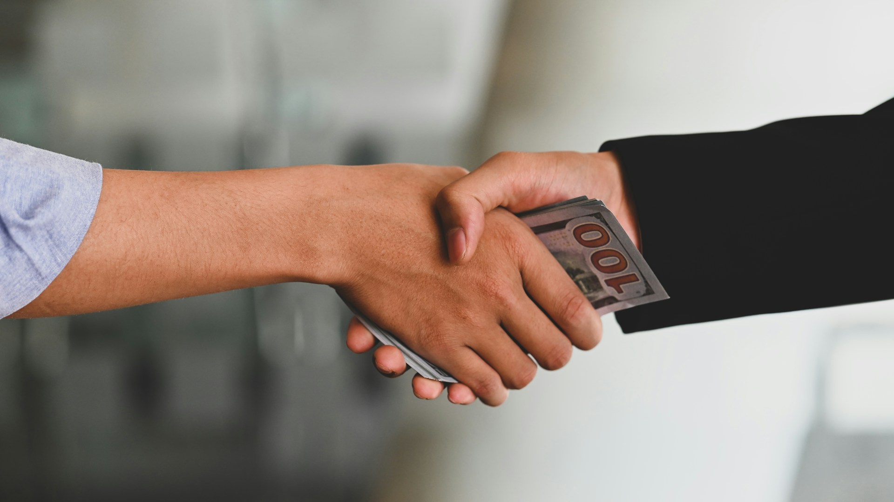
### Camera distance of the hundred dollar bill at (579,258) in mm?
About 359 millimetres.

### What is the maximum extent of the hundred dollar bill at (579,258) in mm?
About 146 millimetres.

